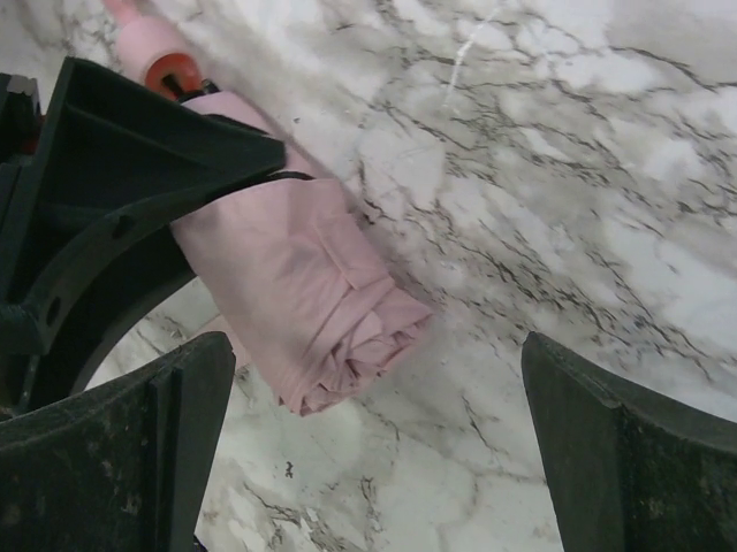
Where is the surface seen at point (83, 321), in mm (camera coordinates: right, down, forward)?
(-104, 17, 187)

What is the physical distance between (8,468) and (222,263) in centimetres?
12.5

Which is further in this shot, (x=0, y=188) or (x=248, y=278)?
(x=248, y=278)

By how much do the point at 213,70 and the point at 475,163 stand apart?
0.474ft

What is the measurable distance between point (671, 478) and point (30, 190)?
160mm

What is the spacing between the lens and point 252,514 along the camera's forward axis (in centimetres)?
28.5

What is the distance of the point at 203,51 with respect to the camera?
0.257 metres

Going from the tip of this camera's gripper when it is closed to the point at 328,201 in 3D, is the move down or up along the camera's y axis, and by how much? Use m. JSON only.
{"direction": "up", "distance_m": 0.049}

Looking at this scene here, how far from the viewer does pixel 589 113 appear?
7.10 inches

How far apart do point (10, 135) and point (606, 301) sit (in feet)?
0.703

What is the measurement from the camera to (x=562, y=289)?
0.632 feet

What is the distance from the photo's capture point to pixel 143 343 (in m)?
0.307

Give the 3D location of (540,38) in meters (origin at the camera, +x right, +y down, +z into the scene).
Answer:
(0.065, -0.089, 0.184)

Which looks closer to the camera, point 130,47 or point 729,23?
point 729,23

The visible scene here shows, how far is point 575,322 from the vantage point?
0.630 feet

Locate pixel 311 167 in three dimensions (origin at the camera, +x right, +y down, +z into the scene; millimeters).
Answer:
(-26, -51, 236)

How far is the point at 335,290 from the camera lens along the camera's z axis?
0.184 metres

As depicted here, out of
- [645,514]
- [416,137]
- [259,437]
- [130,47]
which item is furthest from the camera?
[259,437]

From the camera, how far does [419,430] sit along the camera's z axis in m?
0.230

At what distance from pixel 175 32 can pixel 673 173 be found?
0.233m

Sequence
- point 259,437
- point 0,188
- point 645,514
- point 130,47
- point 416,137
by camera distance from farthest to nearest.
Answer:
1. point 259,437
2. point 130,47
3. point 416,137
4. point 0,188
5. point 645,514

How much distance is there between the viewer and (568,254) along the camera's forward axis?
0.624 ft

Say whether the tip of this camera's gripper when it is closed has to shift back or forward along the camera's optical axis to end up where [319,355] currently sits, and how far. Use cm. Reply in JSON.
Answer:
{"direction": "forward", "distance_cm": 3.4}

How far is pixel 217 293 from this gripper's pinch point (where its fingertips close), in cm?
7.8

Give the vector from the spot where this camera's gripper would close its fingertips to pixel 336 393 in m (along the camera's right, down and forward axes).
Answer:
(-0.014, 0.026, 0.047)

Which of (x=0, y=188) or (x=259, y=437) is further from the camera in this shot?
(x=259, y=437)

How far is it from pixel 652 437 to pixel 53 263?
139 millimetres
